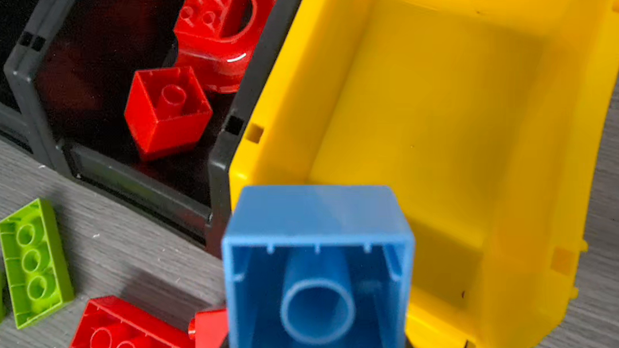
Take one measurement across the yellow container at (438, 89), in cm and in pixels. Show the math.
Physical span ≈ 11.9 cm
Edge pixels: (264, 90), (594, 166)
Apparent span = √((594 − 264)² + (166 − 90)²) = 339 px
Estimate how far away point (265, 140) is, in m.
0.149
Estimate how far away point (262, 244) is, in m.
0.066
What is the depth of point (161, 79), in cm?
21.2
